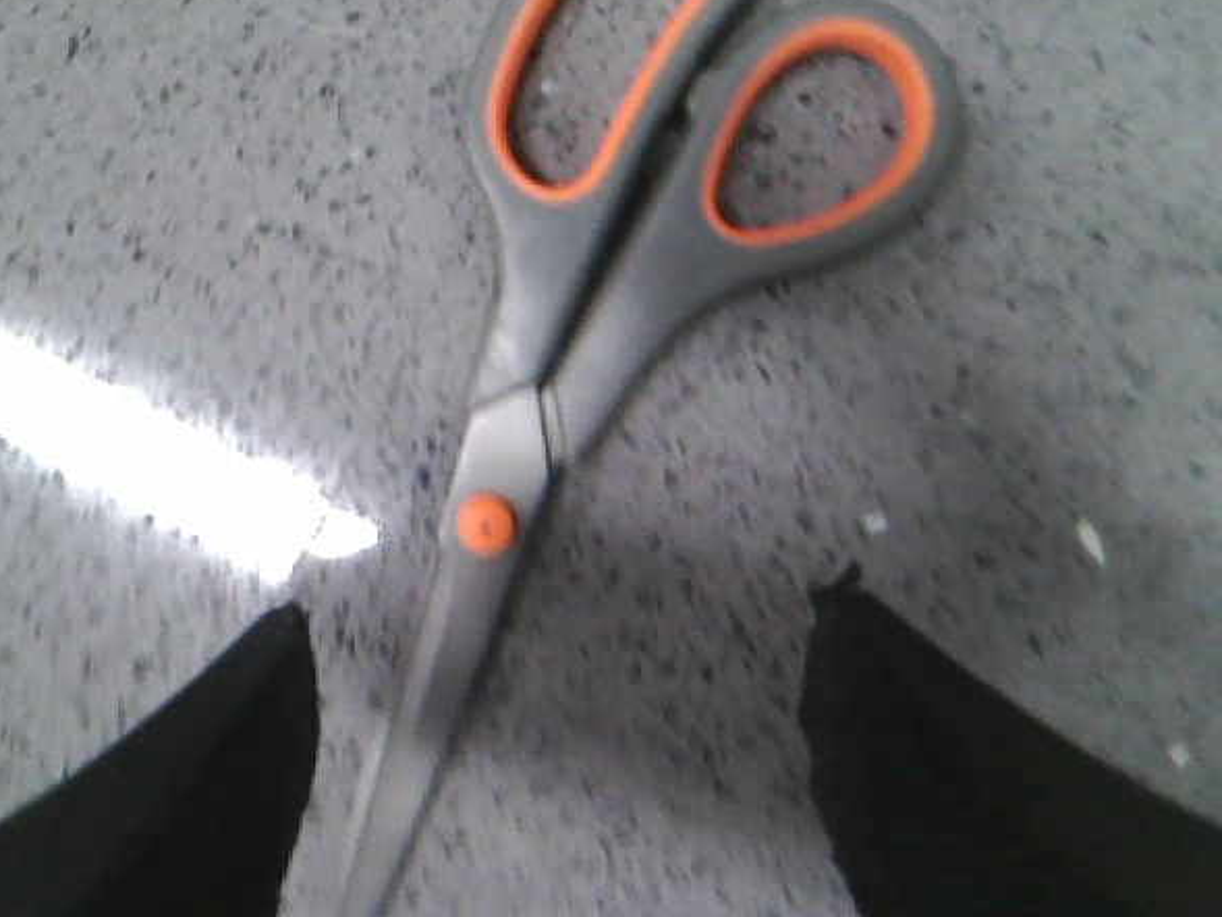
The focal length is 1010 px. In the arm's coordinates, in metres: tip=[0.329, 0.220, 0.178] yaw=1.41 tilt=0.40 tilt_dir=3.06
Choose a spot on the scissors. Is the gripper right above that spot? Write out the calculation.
Scissors: at (621, 252)
Spot straight below the gripper: (580, 591)
Error right in the image ≈ 0.009 m
Error up in the image ≈ 0.058 m
Image right, in the arm's axes = (cos(yaw), sin(yaw)) = (cos(1.41), sin(1.41)) = (0.160, 0.987)
Image up, in the arm's axes = (-sin(yaw), cos(yaw)) = (-0.987, 0.160)
Move = error right × image right + error up × image up = 0.009 × (0.160, 0.987) + 0.058 × (-0.987, 0.160) = (-0.056, 0.018) m
New position = tip + move = (0.329, 0.220) + (-0.056, 0.018) = (0.273, 0.238) m
Distance to move = √((-0.056)² + 0.018²) = 0.059 m
Lined up (within 0.02 m)? 0.059 ≥ 0.02, so no
